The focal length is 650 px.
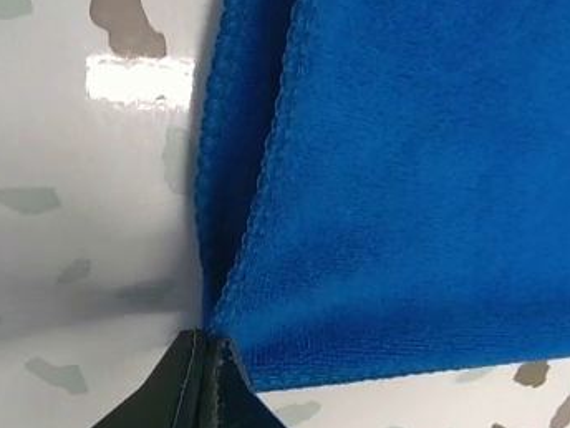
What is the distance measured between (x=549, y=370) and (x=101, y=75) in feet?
0.673

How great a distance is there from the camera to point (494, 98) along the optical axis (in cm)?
17.2

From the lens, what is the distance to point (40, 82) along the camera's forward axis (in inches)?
4.95

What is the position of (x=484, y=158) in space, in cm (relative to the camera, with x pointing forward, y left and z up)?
(18.0, -5.4, 1.5)

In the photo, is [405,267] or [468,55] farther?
[405,267]

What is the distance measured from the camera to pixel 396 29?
15.2cm

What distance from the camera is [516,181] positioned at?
189mm

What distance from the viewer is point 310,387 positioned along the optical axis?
187 mm

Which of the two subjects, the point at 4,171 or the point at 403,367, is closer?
the point at 4,171

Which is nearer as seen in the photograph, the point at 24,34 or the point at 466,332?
the point at 24,34

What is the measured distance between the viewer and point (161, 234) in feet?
0.502

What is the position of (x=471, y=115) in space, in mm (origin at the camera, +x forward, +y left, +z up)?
(172, -48, 25)

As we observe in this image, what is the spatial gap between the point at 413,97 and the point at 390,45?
0.015 m

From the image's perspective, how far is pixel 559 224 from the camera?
207 millimetres

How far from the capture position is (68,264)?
0.478 feet

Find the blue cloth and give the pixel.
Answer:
(496, 85)

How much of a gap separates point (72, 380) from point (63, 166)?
5.9 centimetres

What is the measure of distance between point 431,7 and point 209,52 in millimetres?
54
